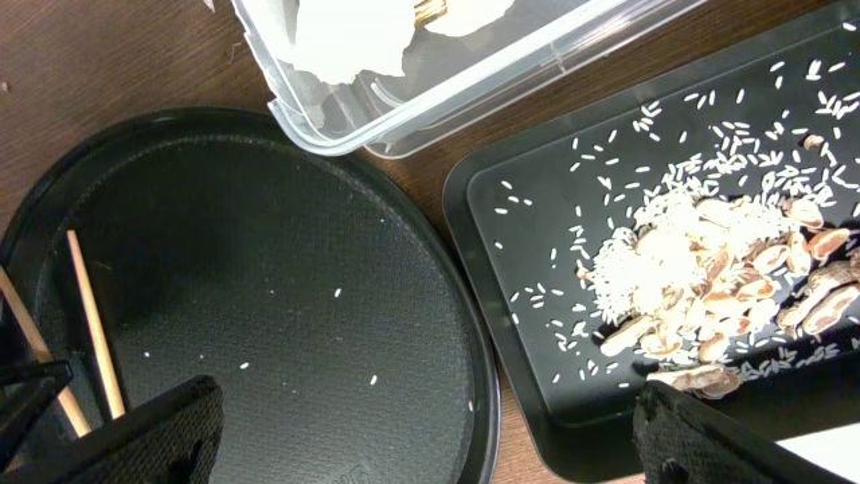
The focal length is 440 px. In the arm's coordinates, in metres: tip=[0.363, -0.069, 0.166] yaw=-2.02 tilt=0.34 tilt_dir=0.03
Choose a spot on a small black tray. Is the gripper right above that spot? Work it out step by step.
Small black tray: pixel (798, 402)
Spot straight below the gripper: (472, 264)
Gap right in the picture: about 0.175 m
Gap up in the picture: about -0.069 m
Picture right, in the arm's axes = (cos(yaw), sin(yaw)) = (cos(-2.02), sin(-2.02)) = (-0.434, -0.901)
Picture up, in the arm's axes = (-sin(yaw), cos(yaw)) = (0.901, -0.434)
Move = gap right * picture right + gap up * picture up = 0.175 * (-0.434, -0.901) + (-0.069) * (0.901, -0.434) = (-0.138, -0.128) m
Target = tip + move = (0.363, -0.069) + (-0.138, -0.128) = (0.225, -0.197) m
Length of the move = sqrt((-0.138)^2 + (-0.128)^2) = 0.188 m
Lined up (within 0.02 m)? 0.188 >= 0.02, so no
